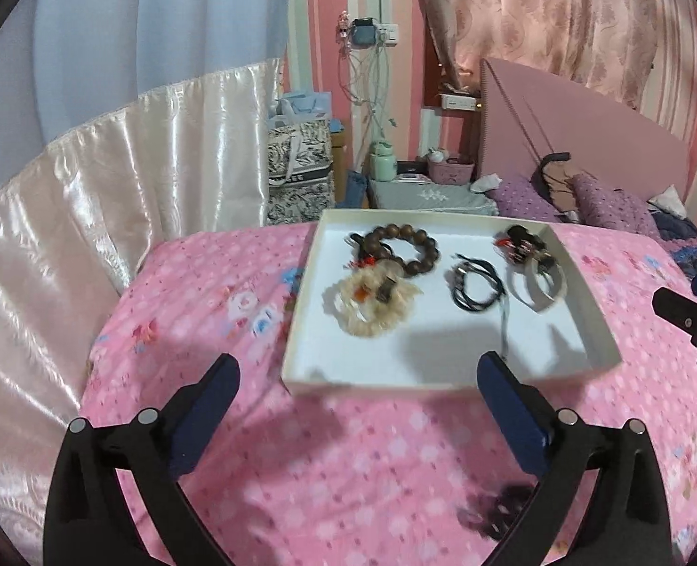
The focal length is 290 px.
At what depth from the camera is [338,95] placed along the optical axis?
99.3 cm

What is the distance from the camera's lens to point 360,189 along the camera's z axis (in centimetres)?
113.9

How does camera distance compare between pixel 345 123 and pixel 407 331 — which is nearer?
pixel 407 331

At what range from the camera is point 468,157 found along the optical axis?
112.5 centimetres

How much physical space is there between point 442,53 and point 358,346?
1.147m

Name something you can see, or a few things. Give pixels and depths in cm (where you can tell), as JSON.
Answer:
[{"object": "shallow white tray", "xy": [300, 305], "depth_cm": 27.3}, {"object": "satin curtain", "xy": [98, 201]}, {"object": "brown bead bracelet", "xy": [425, 239]}, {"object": "black cord bracelet", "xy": [470, 300]}, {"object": "white band", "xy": [543, 295]}, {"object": "cream bracelet", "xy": [371, 309]}]

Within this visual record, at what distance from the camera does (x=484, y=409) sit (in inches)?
8.56

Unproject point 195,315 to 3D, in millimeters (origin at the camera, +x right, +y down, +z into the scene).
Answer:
(-170, 37, 291)

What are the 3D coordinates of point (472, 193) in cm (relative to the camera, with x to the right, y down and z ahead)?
(50.7, -36.7, 108.1)

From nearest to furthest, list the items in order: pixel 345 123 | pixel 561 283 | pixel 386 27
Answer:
pixel 561 283 → pixel 386 27 → pixel 345 123

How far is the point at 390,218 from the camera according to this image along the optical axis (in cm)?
37.4

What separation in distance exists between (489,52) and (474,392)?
1276mm

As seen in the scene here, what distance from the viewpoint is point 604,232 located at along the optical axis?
38.4cm

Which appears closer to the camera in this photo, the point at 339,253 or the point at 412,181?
the point at 339,253

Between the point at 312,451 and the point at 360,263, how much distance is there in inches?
8.07

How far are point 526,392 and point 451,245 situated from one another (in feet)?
1.035

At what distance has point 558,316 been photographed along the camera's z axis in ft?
0.906

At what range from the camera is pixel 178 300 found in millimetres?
309
